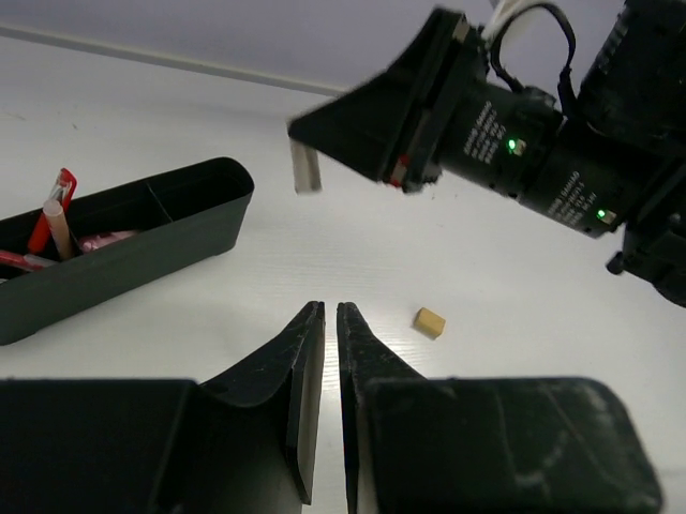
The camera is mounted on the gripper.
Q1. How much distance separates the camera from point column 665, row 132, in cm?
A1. around 18.6 cm

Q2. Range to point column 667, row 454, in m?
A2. around 0.518 m

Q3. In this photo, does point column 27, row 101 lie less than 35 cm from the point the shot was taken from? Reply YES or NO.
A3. NO

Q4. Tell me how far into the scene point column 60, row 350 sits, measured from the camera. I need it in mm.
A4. around 353 mm

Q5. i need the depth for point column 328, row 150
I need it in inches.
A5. around 10.6 in

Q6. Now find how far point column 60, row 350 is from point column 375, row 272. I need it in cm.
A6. around 32.5 cm

